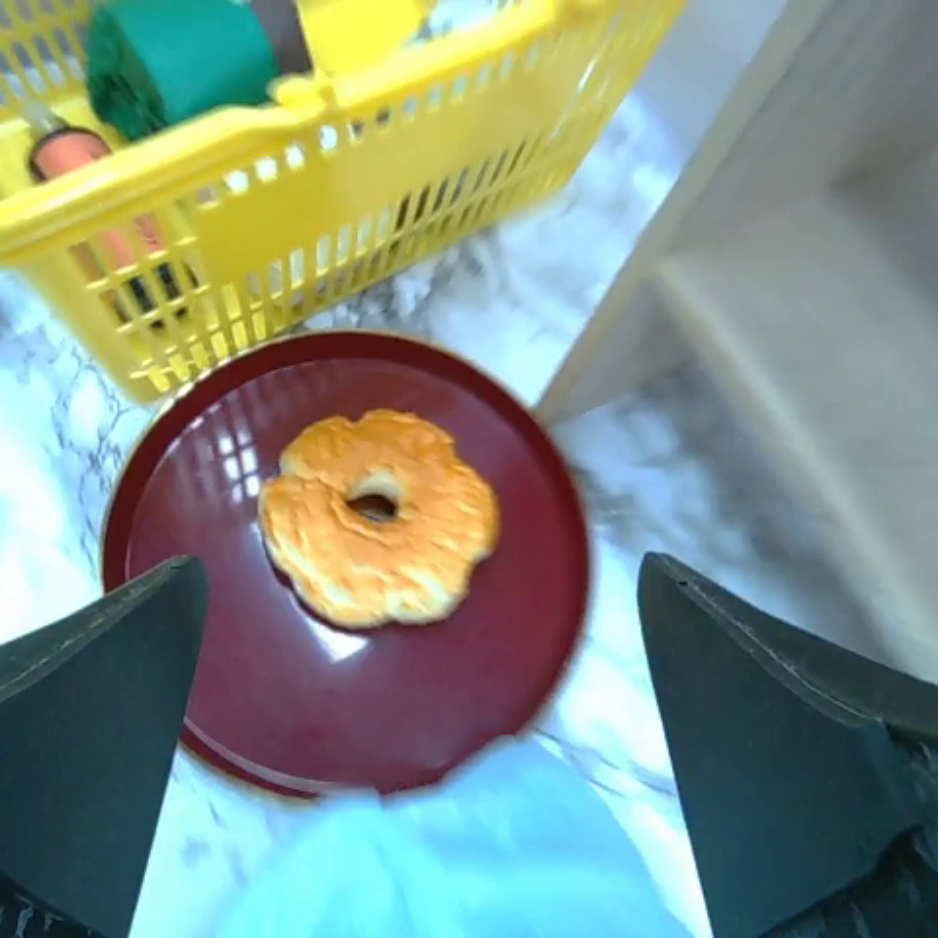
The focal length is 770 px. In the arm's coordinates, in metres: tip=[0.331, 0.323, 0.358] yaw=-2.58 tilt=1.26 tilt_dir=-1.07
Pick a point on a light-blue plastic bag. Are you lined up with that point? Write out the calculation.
Light-blue plastic bag: at (509, 851)
Spot straight below the gripper: (342, 714)
Error right in the image ≈ 0.071 m
Error up in the image ≈ -0.068 m
Image right, in the arm's axes = (cos(yaw), sin(yaw)) = (cos(-2.58), sin(-2.58)) = (-0.846, -0.533)
Image up, in the arm's axes = (-sin(yaw), cos(yaw)) = (0.533, -0.846)
Move = error right × image right + error up × image up = 0.071 × (-0.846, -0.533) + (-0.068) × (0.533, -0.846) = (-0.096, 0.020) m
Goal = tip + move = (0.331, 0.323) + (-0.096, 0.020) = (0.235, 0.343) m
Distance to move = √((-0.096)² + 0.020²) = 0.098 m
Lined up (within 0.02 m)? 0.098 ≥ 0.02, so no
